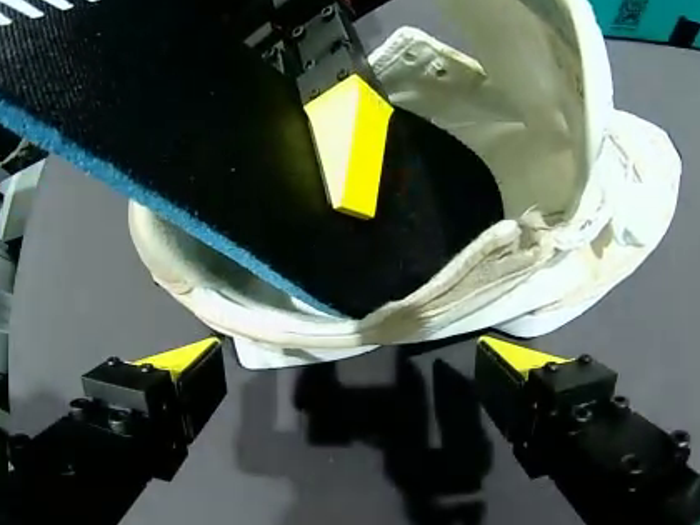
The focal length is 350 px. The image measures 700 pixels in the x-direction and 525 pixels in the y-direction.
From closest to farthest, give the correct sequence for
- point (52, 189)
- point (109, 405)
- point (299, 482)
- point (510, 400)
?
point (109, 405)
point (510, 400)
point (299, 482)
point (52, 189)

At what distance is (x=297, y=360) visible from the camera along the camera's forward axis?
0.590 ft

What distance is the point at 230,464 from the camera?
0.17 m

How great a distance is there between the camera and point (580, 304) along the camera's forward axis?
155 millimetres

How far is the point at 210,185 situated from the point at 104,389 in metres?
0.05

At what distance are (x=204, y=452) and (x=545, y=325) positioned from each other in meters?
0.20

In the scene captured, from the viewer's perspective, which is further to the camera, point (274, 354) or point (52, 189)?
point (52, 189)

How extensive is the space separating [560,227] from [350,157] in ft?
0.22

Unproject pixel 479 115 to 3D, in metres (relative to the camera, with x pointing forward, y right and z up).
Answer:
(0.132, 0.055, 0.060)

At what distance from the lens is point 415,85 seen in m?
0.12

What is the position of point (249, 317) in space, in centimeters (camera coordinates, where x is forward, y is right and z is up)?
(11.3, -3.3, -1.9)

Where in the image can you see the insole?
(142, 87)

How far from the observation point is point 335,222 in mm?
98

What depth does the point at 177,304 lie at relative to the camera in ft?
0.69

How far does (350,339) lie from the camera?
113 mm

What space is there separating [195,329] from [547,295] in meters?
0.19

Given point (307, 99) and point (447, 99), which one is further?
point (447, 99)

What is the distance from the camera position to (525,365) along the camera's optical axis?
0.09 metres
